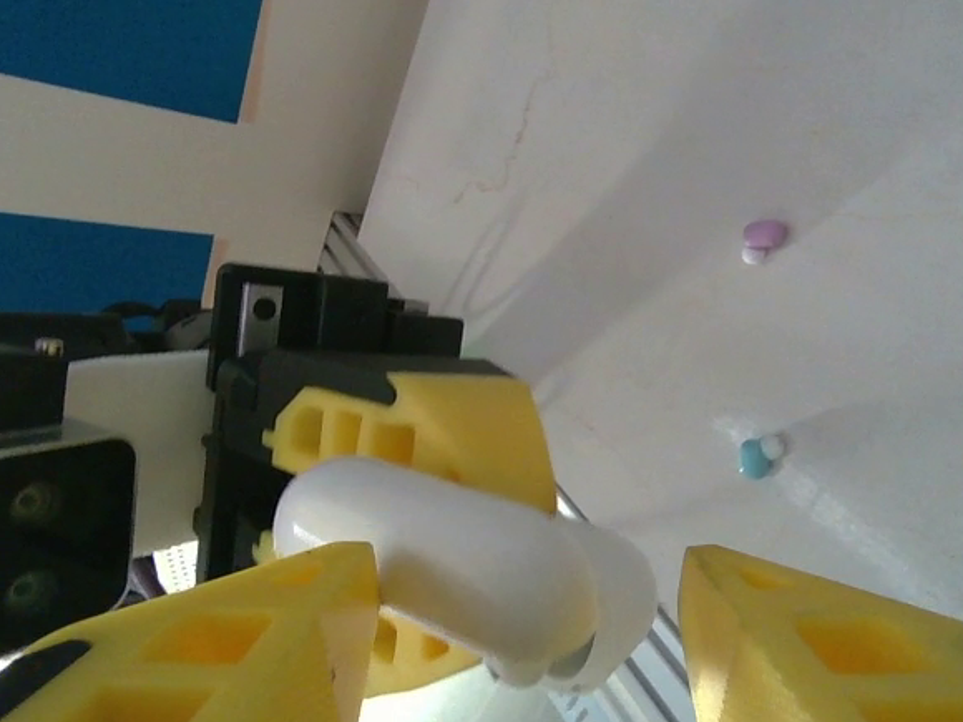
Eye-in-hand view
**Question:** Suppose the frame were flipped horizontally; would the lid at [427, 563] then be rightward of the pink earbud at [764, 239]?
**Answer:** Yes.

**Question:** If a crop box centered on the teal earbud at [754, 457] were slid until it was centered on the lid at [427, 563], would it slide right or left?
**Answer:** Left.

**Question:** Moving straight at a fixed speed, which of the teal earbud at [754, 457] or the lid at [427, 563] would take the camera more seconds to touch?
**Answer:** The teal earbud.

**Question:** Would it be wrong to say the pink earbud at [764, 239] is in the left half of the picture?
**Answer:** Yes.

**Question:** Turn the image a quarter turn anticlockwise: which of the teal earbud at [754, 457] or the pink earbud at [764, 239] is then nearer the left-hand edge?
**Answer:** The pink earbud.

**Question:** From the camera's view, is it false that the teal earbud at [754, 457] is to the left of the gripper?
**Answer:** Yes.

